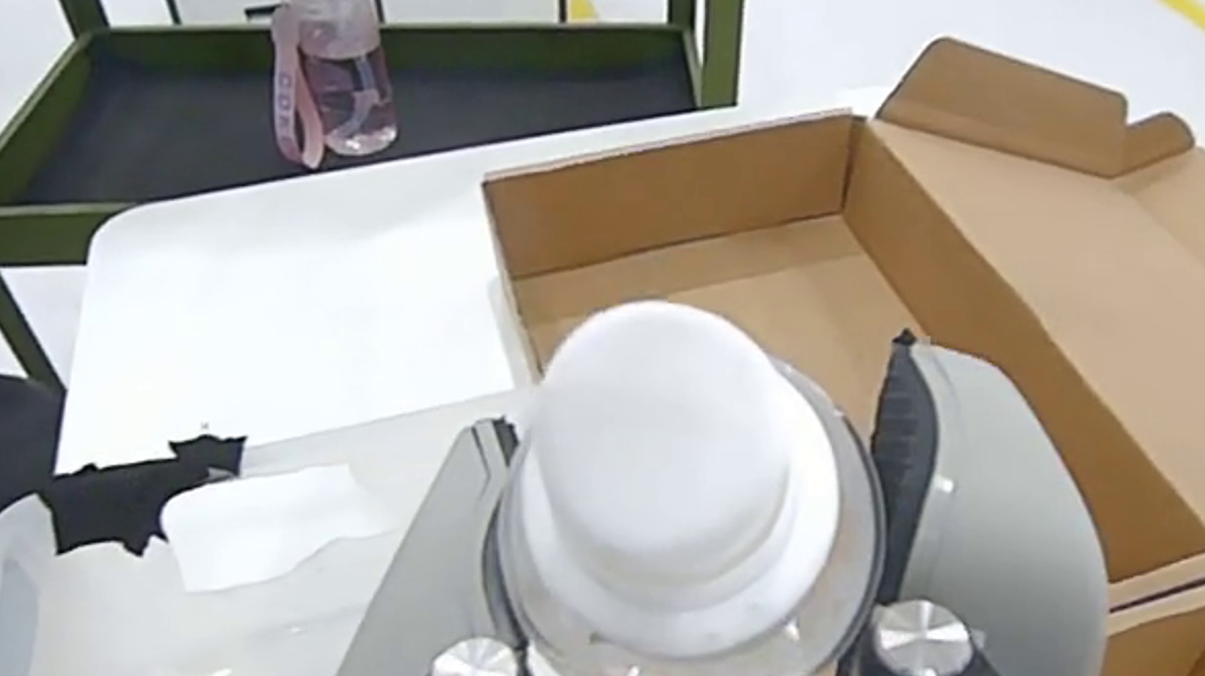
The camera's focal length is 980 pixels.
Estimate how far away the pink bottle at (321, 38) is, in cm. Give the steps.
Actual size ≈ 9.7 cm
Endpoints: (274, 46), (380, 29)
Size in the image = sqrt((380 - 274)^2 + (46 - 29)^2) = 107 px
Depth = focal length * actual size / size in the image = 980 * 9.7 / 107 = 88.8 cm
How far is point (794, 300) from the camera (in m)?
0.533
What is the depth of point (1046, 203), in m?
0.541
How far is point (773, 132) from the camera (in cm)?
53.2
